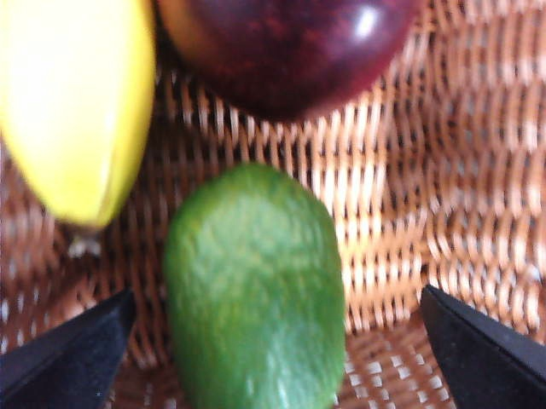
In three-dimensional space, how far apart are the yellow banana located at (78, 102) and the avocado located at (254, 290) (meters)? Roughly is fine. Format: JSON -> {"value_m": 0.07}
the camera and the surface at (396, 105) less than 0.24 metres apart? Format: JSON -> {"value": true}
How far into the scene is the dark maroon round fruit located at (286, 47), counting from the camera (meters)? Roughly is fine. Format: JSON -> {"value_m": 0.09}
